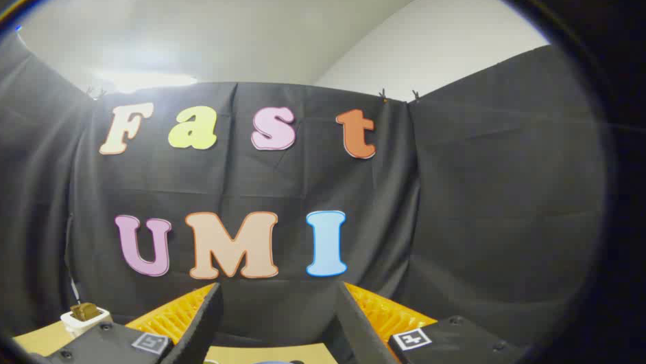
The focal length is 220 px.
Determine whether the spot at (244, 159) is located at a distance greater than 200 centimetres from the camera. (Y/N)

N

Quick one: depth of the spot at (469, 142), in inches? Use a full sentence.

Relative to the camera, the spot at (469, 142) sits at a depth of 28.9 inches.

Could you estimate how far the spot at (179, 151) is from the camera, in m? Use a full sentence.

In camera coordinates, the spot at (179, 151) has a depth of 0.810 metres.

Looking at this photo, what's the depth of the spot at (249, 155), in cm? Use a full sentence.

From where the picture was taken, the spot at (249, 155) is about 87.1 centimetres away.

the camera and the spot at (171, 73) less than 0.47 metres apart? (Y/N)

N

